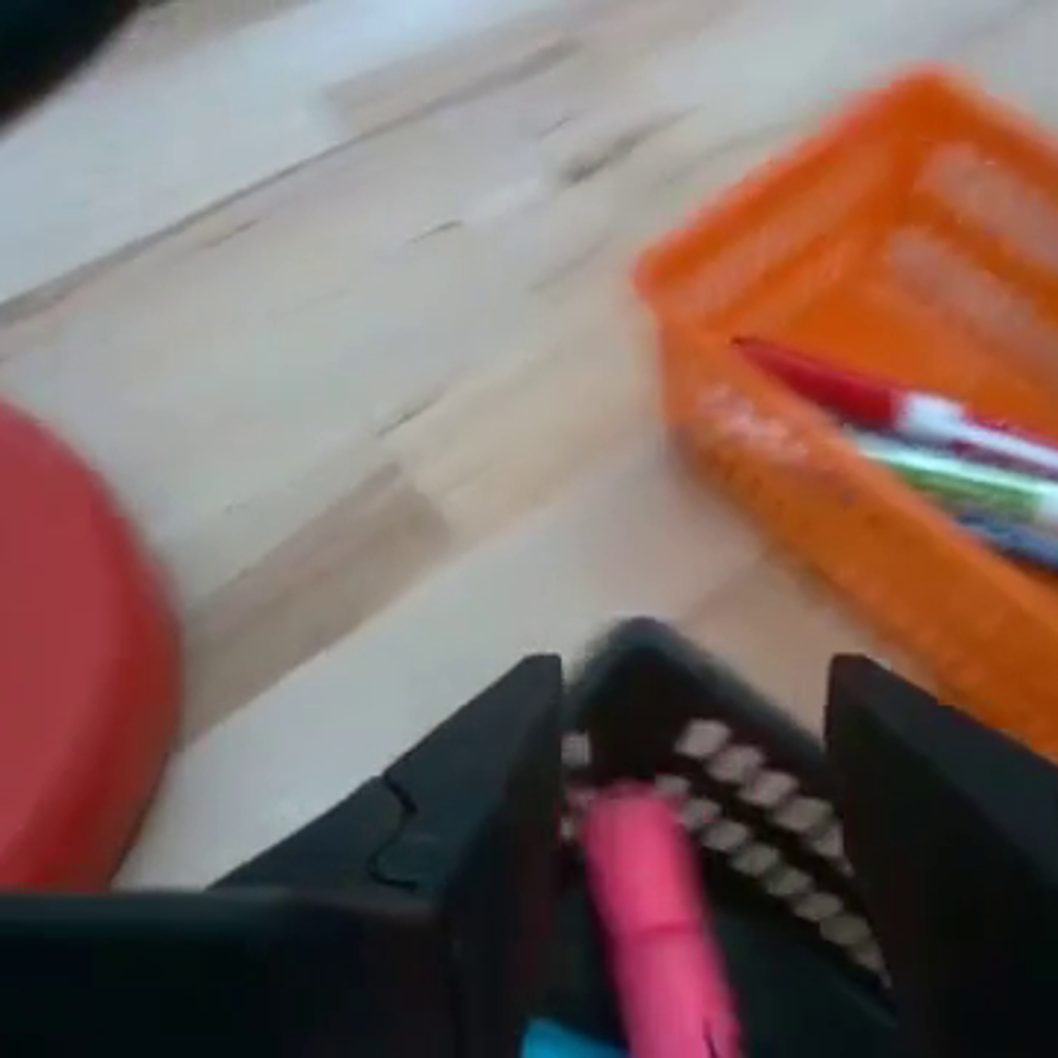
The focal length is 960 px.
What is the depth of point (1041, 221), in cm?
23.5
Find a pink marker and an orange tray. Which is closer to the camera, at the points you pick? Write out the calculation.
Pink marker: at (639, 853), depth ≈ 16.0 cm
Orange tray: at (933, 251), depth ≈ 25.7 cm
Comparison: 16.0 < 25.7
Answer: pink marker
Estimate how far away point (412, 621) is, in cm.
20.9
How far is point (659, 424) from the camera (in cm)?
24.2
